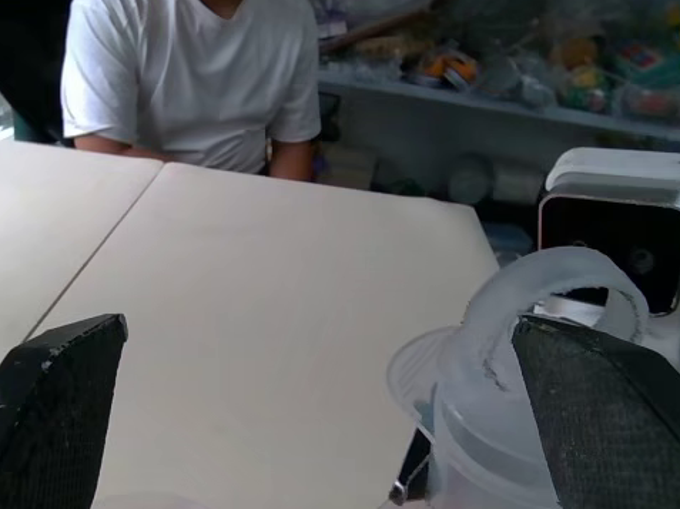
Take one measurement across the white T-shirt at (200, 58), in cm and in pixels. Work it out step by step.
Physical size ≈ 45.1 cm
Edge pixels: (67, 35), (316, 79)
Size in pixels = √((316 − 67)² + (79 − 35)²) = 253 px
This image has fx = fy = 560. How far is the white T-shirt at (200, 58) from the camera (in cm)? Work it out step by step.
Distance = focal length × physical size / size in pixels = 560 × 45.1 / 253 = 99.8 cm
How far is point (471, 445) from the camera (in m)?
0.13
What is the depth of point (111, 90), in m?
0.91
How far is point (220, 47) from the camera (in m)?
0.94
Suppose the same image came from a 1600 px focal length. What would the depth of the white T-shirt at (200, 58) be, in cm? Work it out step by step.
Distance = focal length × physical size / size in pixels = 1600 × 45.1 / 253 = 285.2 cm
